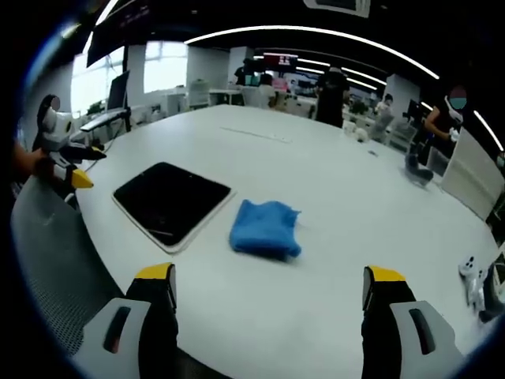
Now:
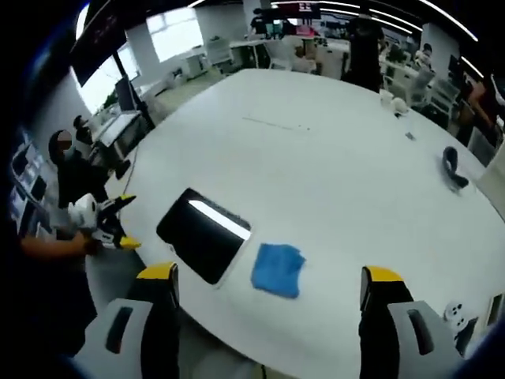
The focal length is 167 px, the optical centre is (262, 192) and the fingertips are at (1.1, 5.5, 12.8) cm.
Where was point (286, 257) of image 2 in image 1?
[276, 210]
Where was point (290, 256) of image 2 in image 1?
[281, 210]
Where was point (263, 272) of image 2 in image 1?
[246, 229]
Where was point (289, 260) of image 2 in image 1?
[281, 214]
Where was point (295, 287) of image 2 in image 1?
[293, 241]
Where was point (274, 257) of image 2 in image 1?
[260, 212]
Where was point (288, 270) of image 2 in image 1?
[280, 224]
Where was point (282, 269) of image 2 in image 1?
[273, 223]
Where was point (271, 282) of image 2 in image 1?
[258, 237]
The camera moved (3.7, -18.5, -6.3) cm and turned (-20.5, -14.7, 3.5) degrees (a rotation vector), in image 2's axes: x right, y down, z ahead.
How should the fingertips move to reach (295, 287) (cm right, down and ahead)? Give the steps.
Same point in image 1: (293, 241)
Lens distortion: too large to triangulate
Depth by eye ≈ 26.1 cm
Right of the camera ≈ 5.9 cm
Down from the camera ≈ 16.9 cm
From the fingertips = (right, down, depth) - fingertips = (5.9, 16.9, 26.1) - (1.1, 5.5, 12.8) = (4.8, 11.4, 13.3) cm
Is that point where the fingertips would close? no
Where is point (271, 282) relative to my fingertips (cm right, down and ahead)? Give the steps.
Same point in image 1: (258, 237)
Lens distortion: too large to triangulate
Depth by eye ≈ 26.6 cm
Right of the camera ≈ 1.5 cm
Down from the camera ≈ 15.9 cm
From the fingertips = (right, down, depth) - fingertips = (1.5, 15.9, 26.6) - (1.1, 5.5, 12.8) = (0.4, 10.4, 13.8) cm
Is that point where the fingertips would close? no
